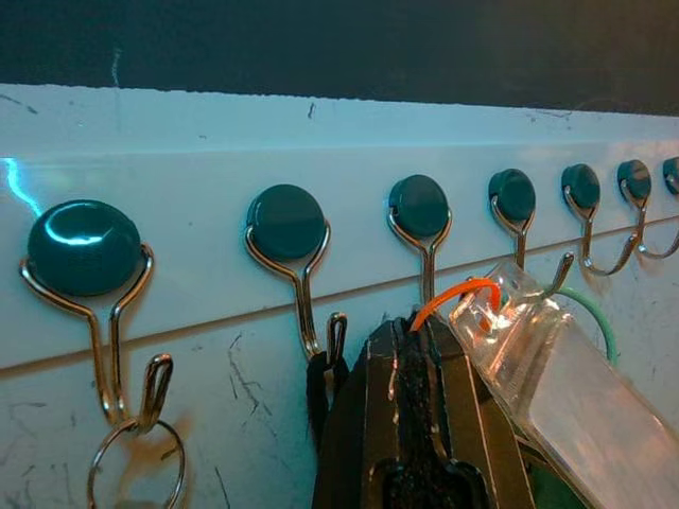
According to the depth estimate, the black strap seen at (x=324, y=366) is 10.6 centimeters from the camera.
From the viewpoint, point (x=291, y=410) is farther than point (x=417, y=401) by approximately 2.7 centimeters.
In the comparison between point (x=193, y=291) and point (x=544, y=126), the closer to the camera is point (x=193, y=291).
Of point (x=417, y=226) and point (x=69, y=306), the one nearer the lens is point (x=69, y=306).
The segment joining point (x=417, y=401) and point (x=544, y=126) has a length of 14.8 centimeters.
